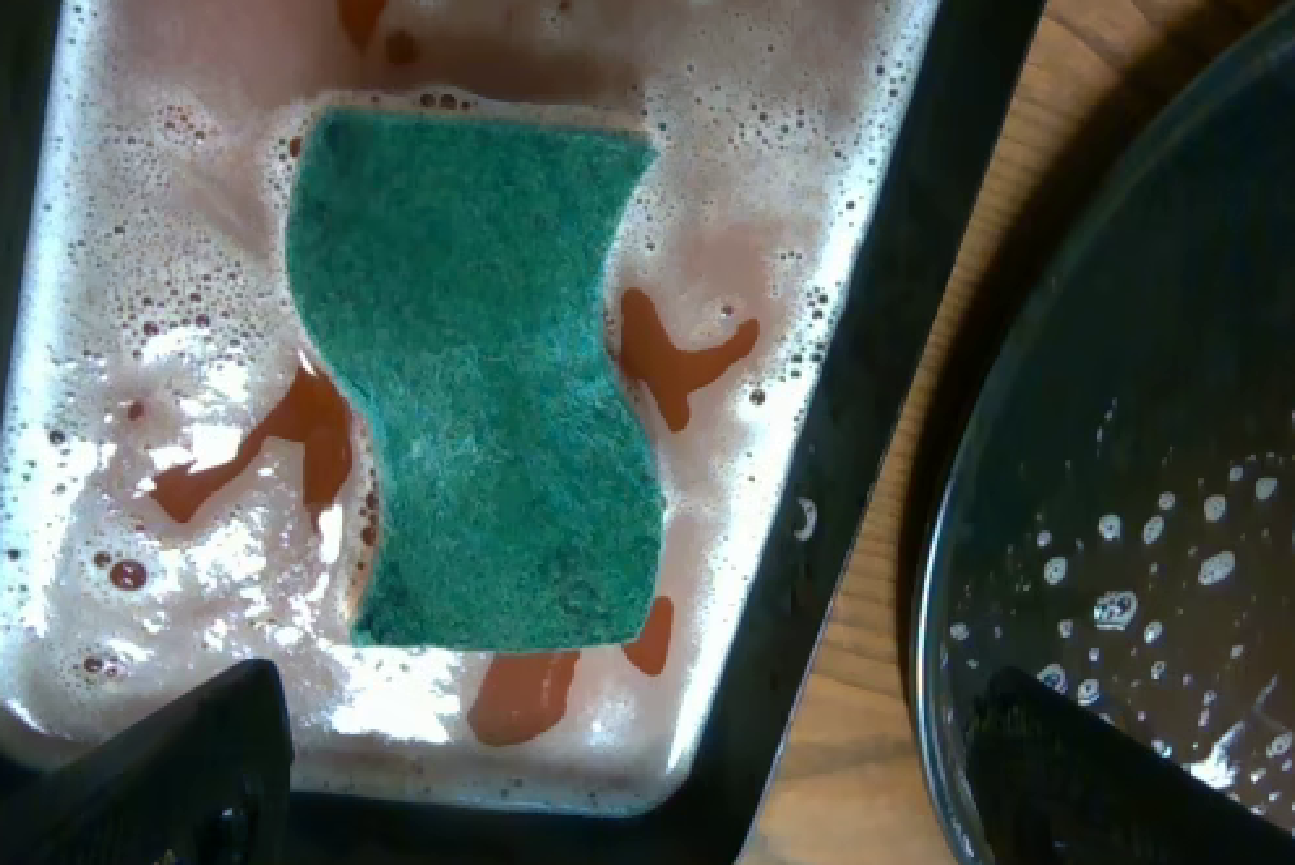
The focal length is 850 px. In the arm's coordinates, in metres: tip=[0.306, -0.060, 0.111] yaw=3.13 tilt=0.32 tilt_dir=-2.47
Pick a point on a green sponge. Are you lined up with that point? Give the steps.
Green sponge: pixel (486, 395)
Going straight down, the gripper lands at: (519, 461)
Offset right in the picture ≈ -0.007 m
Offset up in the picture ≈ 0.015 m
Picture right, in the arm's axes = (cos(yaw), sin(yaw)) = (cos(3.13), sin(3.13)) = (-1.000, 0.012)
Picture up, in the arm's axes = (-sin(yaw), cos(yaw)) = (-0.012, -1.000)
Move = offset right × picture right + offset up × picture up = -0.007 × (-1.000, 0.012) + 0.015 × (-0.012, -1.000) = (0.007, -0.015) m
Goal = tip + move = (0.306, -0.060) + (0.007, -0.015) = (0.313, -0.075) m
Length of the move = √(0.007² + (-0.015)²) = 0.017 m
Lined up (within 0.02 m)? 0.017 < 0.02, so yes
